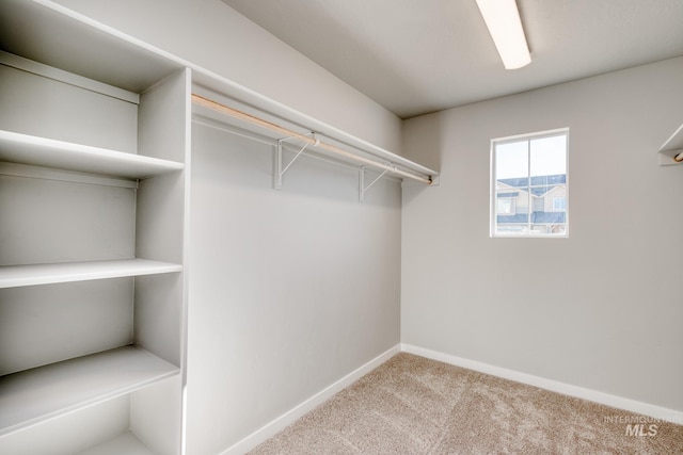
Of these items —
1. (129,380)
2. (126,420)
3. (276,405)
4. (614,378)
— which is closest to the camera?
(129,380)

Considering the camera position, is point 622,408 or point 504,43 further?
point 622,408

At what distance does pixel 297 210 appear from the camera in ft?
7.31

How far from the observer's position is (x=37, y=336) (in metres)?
1.14

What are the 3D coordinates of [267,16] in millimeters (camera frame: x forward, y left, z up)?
(1884, 433, 1234)

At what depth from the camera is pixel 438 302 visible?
331 cm

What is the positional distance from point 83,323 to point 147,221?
45cm

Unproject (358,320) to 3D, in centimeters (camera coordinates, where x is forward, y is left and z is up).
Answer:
(285, -15, -82)

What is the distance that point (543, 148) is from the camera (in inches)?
113

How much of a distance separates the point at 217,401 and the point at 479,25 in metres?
2.65

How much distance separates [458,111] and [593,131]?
3.72ft

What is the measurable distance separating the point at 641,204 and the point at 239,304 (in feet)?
9.60

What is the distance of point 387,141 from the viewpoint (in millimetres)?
3297

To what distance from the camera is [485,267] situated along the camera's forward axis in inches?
120

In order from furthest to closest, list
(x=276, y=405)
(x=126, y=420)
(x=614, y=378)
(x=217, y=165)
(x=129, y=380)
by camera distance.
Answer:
1. (x=614, y=378)
2. (x=276, y=405)
3. (x=217, y=165)
4. (x=126, y=420)
5. (x=129, y=380)

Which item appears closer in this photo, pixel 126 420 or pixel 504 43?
pixel 126 420

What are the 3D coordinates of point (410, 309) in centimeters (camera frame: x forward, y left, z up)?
(347, -74, -89)

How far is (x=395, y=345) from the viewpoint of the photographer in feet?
11.2

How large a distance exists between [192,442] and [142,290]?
35.5 inches

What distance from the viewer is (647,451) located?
6.46ft

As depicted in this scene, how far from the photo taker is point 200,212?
1669mm

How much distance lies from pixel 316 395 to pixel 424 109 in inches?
110

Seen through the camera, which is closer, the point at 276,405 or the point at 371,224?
the point at 276,405
